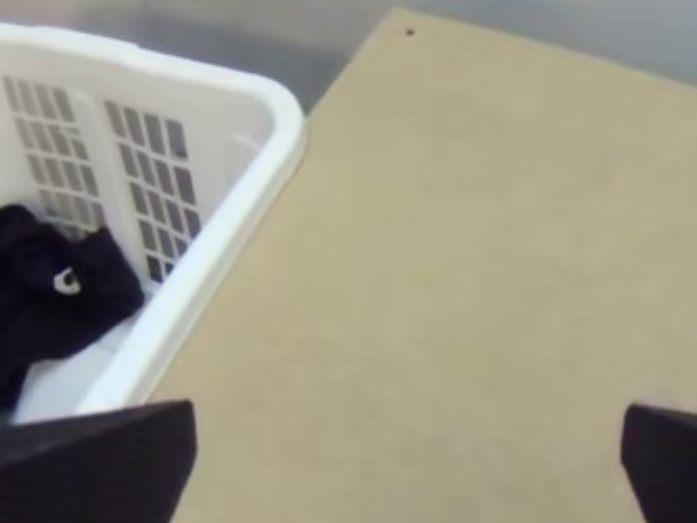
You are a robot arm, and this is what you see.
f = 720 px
The range from the camera to the basket located at [61, 44] is 494 mm.
Along the camera's viewing axis, pixel [333, 208] is 394 mm out.
Of pixel [65, 38] and pixel [451, 220], the more remote from the camera is pixel [65, 38].
Measured in 3D, the distance from the basket located at [61, 44] to pixel [65, 38] is 6 mm.
The scene depth at pixel [511, 293] is 351 mm.
Measured from the camera, pixel [534, 214] is 382 mm away.
Relative to the camera, pixel [319, 214] sits at a depth of 391 mm.
